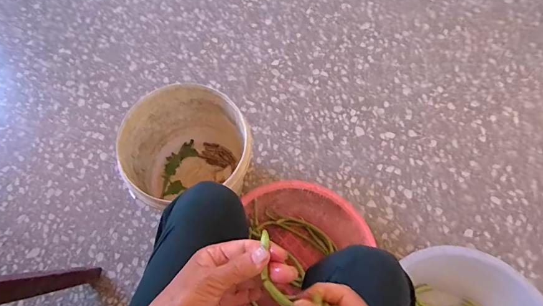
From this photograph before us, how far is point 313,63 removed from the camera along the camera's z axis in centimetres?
112.6

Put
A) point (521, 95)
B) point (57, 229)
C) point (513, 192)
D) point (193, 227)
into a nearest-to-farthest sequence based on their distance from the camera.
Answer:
point (193, 227)
point (57, 229)
point (513, 192)
point (521, 95)

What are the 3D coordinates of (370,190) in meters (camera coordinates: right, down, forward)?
(0.248, 0.097, 0.979)

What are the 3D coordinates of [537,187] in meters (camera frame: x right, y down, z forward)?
(0.668, 0.089, 1.027)

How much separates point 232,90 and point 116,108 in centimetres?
35.3

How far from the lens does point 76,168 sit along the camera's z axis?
0.941 meters

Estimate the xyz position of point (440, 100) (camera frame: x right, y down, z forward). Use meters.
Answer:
(0.470, -0.151, 1.109)

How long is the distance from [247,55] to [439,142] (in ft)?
1.958

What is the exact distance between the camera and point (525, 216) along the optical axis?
99.9 cm

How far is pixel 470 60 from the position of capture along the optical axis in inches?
46.17

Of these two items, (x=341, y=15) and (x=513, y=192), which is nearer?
(x=513, y=192)

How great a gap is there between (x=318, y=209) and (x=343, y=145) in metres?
0.208

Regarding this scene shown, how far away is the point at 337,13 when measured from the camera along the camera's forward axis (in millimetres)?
1220

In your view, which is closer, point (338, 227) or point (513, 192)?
point (338, 227)

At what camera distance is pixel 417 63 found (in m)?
1.162

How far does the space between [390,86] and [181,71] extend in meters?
0.621

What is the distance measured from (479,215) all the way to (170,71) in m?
0.926

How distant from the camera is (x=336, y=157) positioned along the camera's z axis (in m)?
1.006

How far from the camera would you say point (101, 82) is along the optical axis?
1058 mm

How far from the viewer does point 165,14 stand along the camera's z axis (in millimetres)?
1175

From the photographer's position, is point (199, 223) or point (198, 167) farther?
point (198, 167)

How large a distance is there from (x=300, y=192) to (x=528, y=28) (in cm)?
92.1

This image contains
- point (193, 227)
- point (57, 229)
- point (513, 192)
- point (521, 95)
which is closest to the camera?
point (193, 227)
